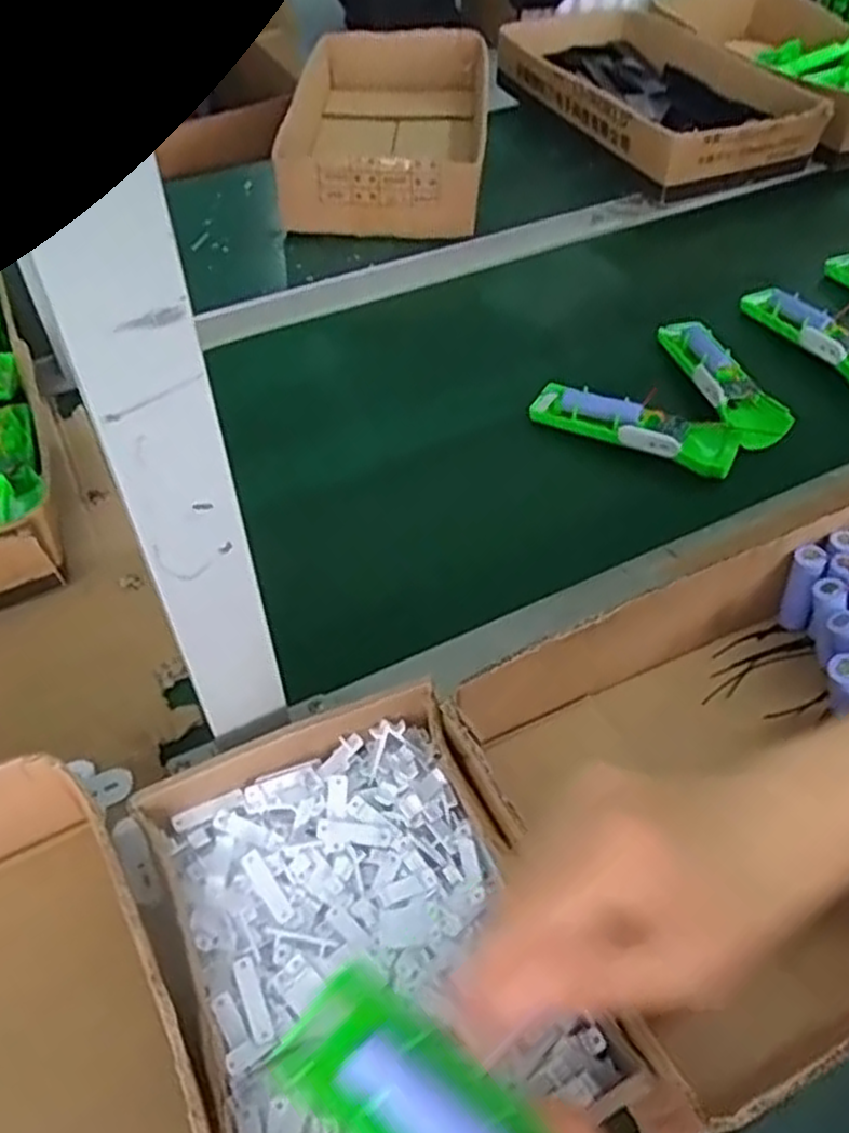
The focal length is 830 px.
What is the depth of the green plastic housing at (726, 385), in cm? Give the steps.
Edges: (664, 325), (778, 442)
True size ≈ 13.7 cm
Size in the image = √((778 − 664)² + (442 − 325)²) = 163 px
Depth = focal length × true size / size in the image = 830 × 13.7 / 163 = 69.8 cm
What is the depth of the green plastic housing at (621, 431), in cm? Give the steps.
Edges: (531, 404), (736, 456)
True size ≈ 17.0 cm
Size in the image = √((736 − 531)² + (456 − 404)²) = 211 px
Depth = focal length × true size / size in the image = 830 × 17.0 / 211 = 66.9 cm
